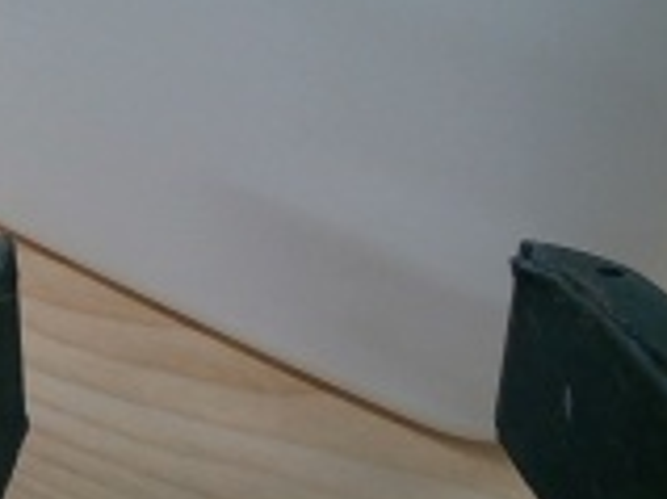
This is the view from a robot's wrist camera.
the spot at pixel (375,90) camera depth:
14.0 cm
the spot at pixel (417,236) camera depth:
16.1 cm
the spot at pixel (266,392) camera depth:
22.5 cm
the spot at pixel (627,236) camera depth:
13.8 cm
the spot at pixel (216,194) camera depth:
18.1 cm
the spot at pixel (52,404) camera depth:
22.4 cm
